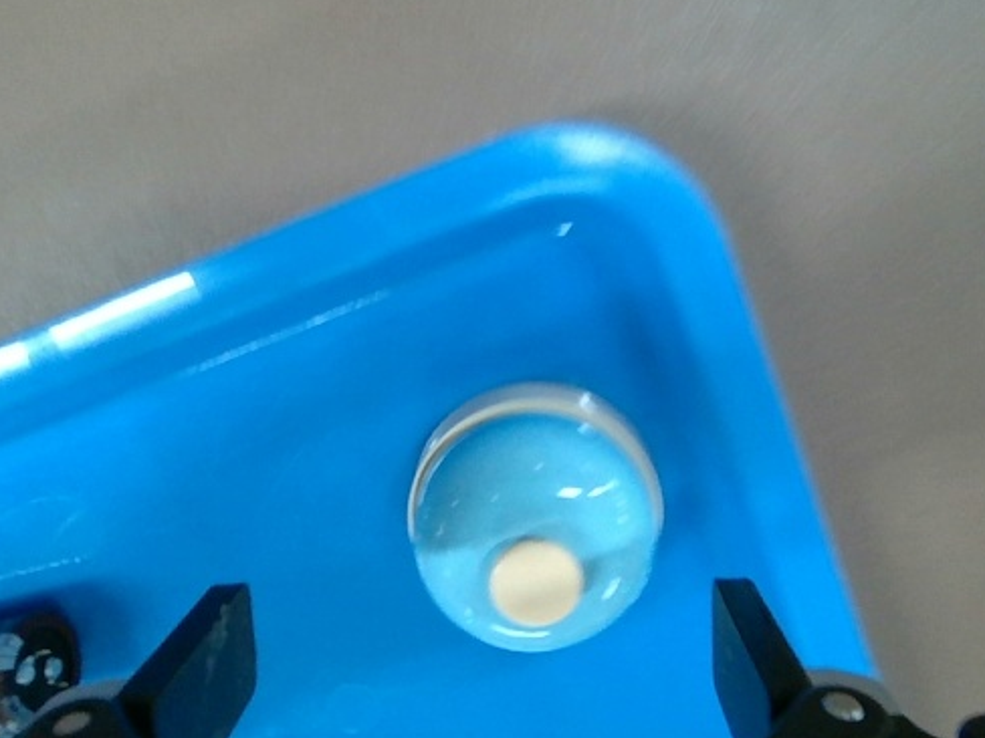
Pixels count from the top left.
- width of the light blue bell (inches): 2.4
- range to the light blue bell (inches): 6.8
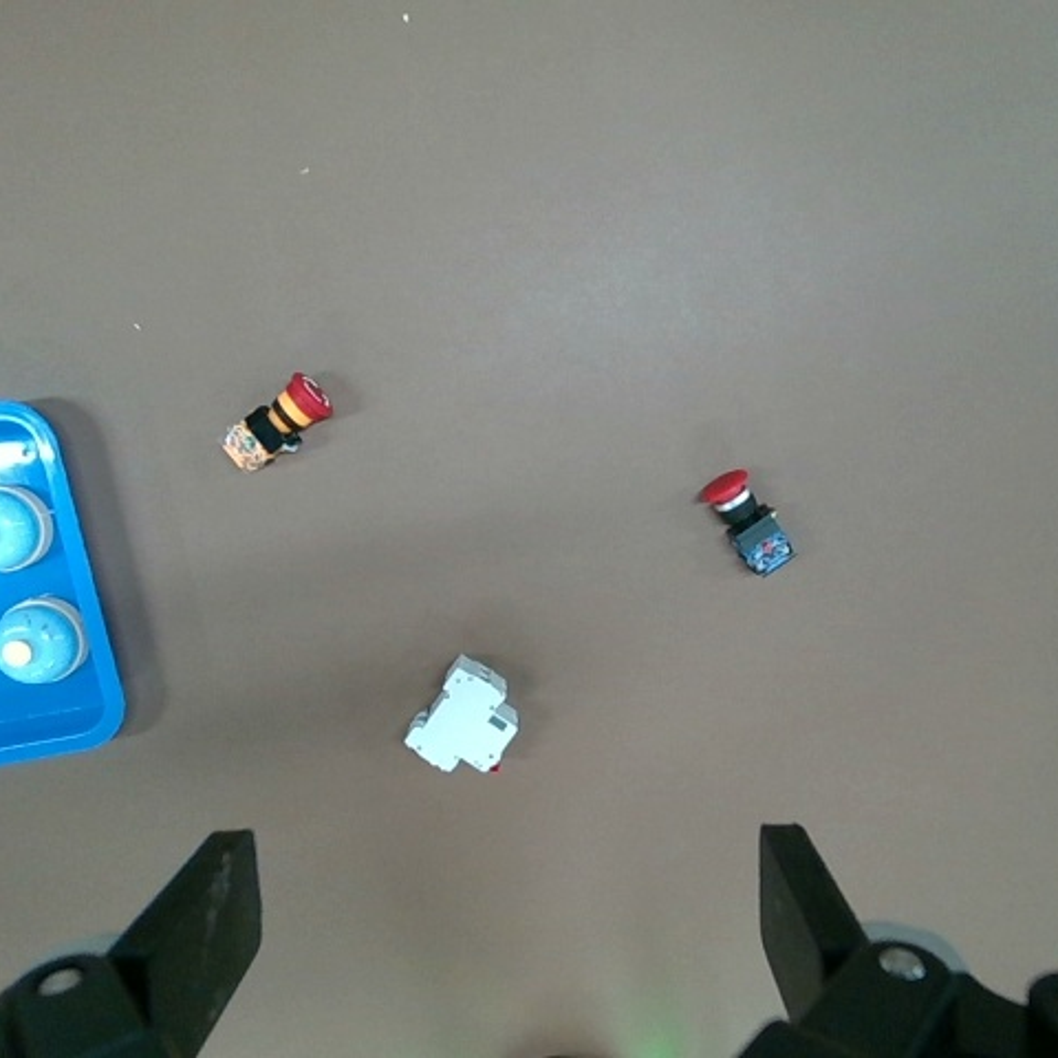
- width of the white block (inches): 2.6
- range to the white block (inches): 25.4
